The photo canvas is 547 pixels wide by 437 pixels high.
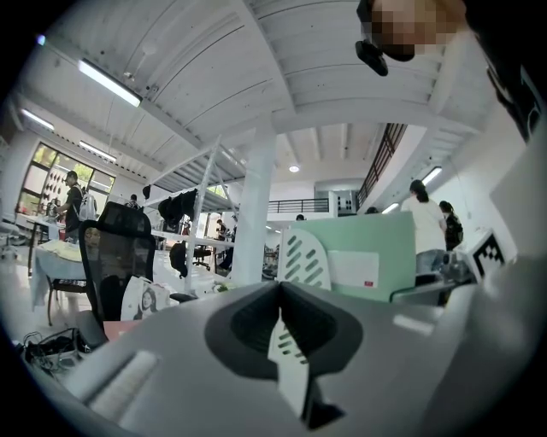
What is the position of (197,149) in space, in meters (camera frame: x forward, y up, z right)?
(2.146, 1.360, -1.579)

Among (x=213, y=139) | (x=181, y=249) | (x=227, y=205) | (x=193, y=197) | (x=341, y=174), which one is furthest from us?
(x=341, y=174)

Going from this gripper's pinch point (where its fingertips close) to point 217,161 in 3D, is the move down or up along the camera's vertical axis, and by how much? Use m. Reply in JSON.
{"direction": "up", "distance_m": 0.688}

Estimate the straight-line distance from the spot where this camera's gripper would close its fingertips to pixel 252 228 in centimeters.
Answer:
111.3

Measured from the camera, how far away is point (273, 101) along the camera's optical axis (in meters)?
1.438

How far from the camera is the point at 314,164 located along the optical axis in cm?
727.4

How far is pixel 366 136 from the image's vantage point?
14.852ft

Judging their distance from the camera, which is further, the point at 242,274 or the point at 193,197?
the point at 242,274

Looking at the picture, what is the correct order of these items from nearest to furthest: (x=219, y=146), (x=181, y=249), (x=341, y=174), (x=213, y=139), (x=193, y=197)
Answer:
(x=181, y=249), (x=193, y=197), (x=219, y=146), (x=213, y=139), (x=341, y=174)

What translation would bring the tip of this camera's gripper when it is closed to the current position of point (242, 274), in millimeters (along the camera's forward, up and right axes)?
(1001, -467, -324)

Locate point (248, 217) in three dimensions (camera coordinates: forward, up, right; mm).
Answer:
(1238, 9, -276)

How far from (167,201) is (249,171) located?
928 millimetres

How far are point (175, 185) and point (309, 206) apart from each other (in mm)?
6437

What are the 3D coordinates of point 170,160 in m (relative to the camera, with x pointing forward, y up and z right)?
(2.701, 1.558, -2.834)

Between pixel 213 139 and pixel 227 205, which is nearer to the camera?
pixel 227 205

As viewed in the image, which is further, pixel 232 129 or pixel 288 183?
pixel 288 183

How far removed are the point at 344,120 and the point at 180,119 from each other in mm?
2590

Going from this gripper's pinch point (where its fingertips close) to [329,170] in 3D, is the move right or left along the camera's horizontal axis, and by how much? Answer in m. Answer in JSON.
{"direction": "right", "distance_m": 3.062}

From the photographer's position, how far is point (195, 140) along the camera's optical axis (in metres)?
2.044

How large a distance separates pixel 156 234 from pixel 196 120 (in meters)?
1.934

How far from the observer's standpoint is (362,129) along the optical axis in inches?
166.34

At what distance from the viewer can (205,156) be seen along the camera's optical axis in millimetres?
1193

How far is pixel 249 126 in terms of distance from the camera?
167.3 centimetres

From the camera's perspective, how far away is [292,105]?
130.7cm

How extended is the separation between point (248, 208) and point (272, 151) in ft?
2.857

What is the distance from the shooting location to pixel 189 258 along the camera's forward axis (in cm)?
81.2

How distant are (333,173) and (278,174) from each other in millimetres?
3394
